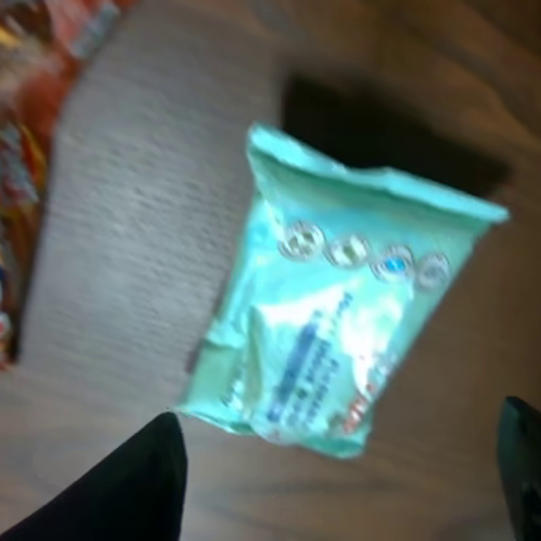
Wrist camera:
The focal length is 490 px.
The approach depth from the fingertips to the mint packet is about 6.9cm.
